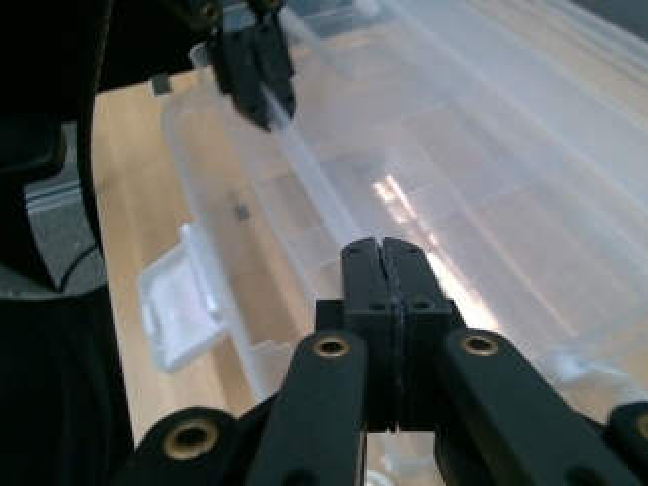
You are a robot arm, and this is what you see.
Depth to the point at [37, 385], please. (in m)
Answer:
0.293 meters
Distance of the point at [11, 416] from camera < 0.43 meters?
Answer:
yes
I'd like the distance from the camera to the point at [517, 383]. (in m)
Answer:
0.060 meters
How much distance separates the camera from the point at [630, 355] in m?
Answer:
0.285 meters
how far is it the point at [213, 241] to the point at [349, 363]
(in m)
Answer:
0.192 meters
